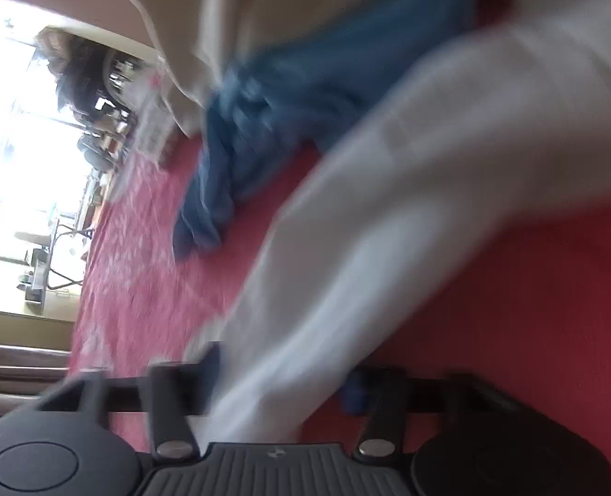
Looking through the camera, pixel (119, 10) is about 935 mm away.
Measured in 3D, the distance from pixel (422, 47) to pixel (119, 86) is 1762 mm.
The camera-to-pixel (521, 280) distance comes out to 99 mm.
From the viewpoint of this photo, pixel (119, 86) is 1409 mm away.
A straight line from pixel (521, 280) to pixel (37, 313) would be 2060 mm long.
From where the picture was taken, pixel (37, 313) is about 1448 mm away.
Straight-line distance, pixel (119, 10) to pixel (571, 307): 1468 mm.
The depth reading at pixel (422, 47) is 122 mm.
